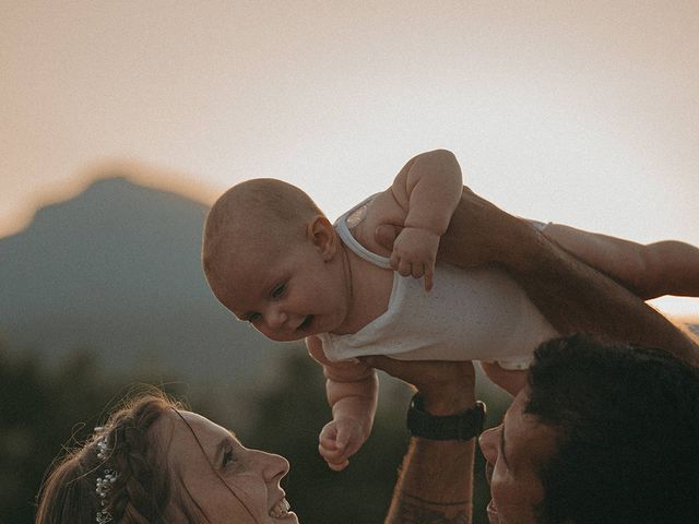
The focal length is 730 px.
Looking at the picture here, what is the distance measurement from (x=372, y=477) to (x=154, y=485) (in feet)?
29.0

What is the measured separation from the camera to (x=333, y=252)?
2879 millimetres

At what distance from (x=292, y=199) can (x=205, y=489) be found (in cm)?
116

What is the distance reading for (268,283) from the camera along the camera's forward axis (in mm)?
2766

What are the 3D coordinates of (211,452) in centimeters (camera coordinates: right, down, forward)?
(-53, 73, 281)

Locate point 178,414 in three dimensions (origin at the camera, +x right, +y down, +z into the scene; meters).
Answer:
(-0.68, 0.61, 2.92)

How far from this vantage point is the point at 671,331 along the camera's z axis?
133 inches

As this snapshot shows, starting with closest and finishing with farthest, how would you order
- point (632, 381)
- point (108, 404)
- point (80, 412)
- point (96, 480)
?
1. point (632, 381)
2. point (96, 480)
3. point (108, 404)
4. point (80, 412)

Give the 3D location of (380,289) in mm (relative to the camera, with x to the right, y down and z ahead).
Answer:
(124, 111, 2930)

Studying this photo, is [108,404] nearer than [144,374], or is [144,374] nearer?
[108,404]

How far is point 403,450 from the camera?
11.6 meters

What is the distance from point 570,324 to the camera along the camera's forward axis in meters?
3.26

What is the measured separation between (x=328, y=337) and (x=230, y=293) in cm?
55

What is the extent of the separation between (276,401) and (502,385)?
7.84m

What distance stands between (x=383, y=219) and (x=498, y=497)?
1.15 m

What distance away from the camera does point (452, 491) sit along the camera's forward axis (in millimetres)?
3279

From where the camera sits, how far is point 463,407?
10.4ft

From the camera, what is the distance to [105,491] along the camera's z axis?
2.73 metres

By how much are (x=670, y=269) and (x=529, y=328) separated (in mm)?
778

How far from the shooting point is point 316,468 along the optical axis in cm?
1078

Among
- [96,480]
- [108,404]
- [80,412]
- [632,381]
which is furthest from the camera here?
[80,412]

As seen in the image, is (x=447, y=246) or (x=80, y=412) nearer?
(x=447, y=246)

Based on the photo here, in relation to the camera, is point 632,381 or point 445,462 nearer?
point 632,381
